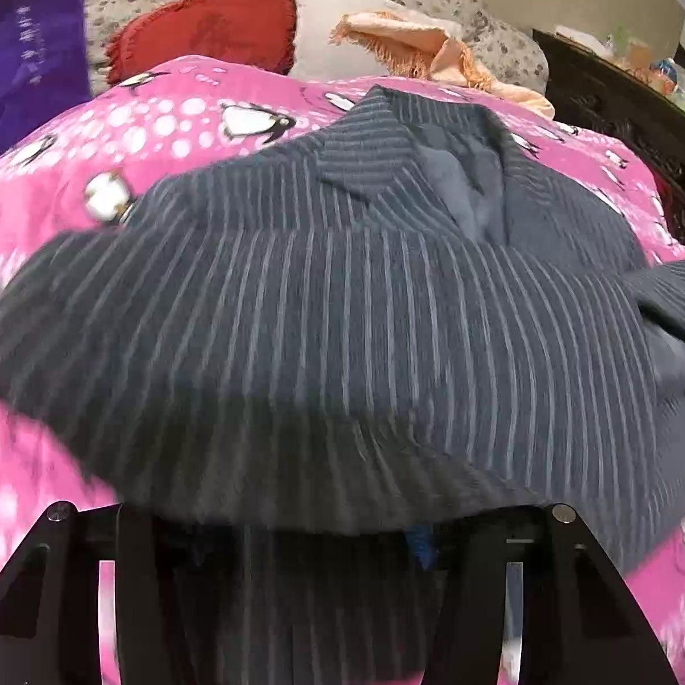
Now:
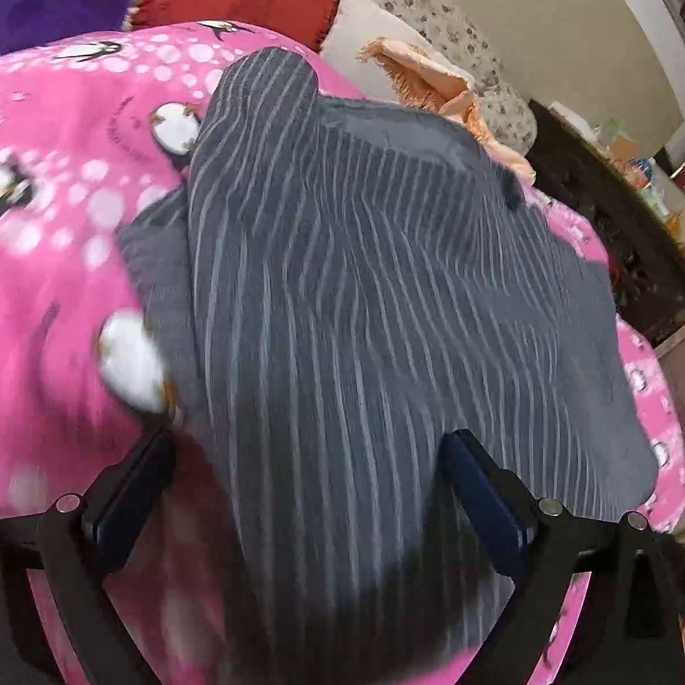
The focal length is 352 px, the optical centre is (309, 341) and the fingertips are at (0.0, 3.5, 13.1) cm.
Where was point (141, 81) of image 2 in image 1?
[72, 166]
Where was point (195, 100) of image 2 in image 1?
[116, 165]
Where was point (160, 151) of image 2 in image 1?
[93, 221]
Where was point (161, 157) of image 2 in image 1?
[94, 226]
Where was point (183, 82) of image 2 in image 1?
[104, 152]
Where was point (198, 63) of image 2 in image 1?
[117, 127]
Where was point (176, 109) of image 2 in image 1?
[103, 179]
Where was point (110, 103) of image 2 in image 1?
[51, 194]
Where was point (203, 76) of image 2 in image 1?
[120, 138]
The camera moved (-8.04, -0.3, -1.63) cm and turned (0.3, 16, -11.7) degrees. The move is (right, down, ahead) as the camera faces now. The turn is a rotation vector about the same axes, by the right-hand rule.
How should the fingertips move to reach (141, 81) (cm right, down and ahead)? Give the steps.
Same point in image 1: (72, 166)
Lens distortion: too large to triangulate
Estimated depth ≈ 14.9 cm
Right of the camera ≈ -10.0 cm
Down from the camera ≈ -15.4 cm
Offset = (right, down, depth) − fingertips = (-10.0, -15.4, 14.9) − (0.0, 3.5, 13.1) = (-10.0, -18.9, 1.8) cm
Between the fingers? no
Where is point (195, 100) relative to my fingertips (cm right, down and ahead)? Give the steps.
Same point in image 1: (116, 165)
Lens distortion: too large to triangulate
Estimated depth ≈ 16.4 cm
Right of the camera ≈ -6.7 cm
Down from the camera ≈ -14.2 cm
Offset = (right, down, depth) − fingertips = (-6.7, -14.2, 16.4) − (0.0, 3.5, 13.1) = (-6.7, -17.7, 3.3) cm
Between the fingers? no
